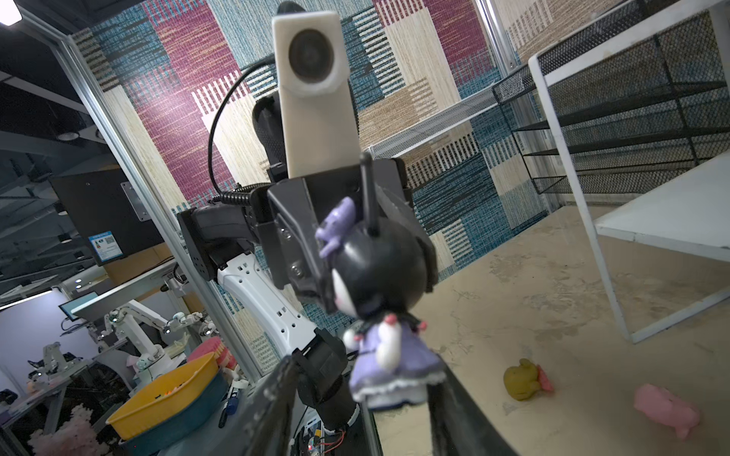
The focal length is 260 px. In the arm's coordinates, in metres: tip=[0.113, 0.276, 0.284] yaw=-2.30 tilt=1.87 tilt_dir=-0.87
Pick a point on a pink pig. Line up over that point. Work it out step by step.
Pink pig: pixel (665, 409)
Where the gripper would land: (358, 371)
Error right in the image ≈ 0.200 m
Error up in the image ≈ 0.123 m (measured parallel to the ground, though from here the point appears below the landing spot)
Image right, in the arm's axes = (cos(yaw), sin(yaw)) = (cos(-2.30), sin(-2.30)) = (-0.666, -0.746)
Image up, in the arm's axes = (-sin(yaw), cos(yaw)) = (0.746, -0.666)
Move = error right × image right + error up × image up = 0.200 × (-0.666, -0.746) + 0.123 × (0.746, -0.666) = (-0.041, -0.231) m
Goal = tip + move = (0.113, 0.276) + (-0.041, -0.231) = (0.072, 0.045) m
Distance to move = √((-0.041)² + (-0.231)²) = 0.235 m
Lined up to begin with (within 0.02 m)? 0.235 ≥ 0.02, so no
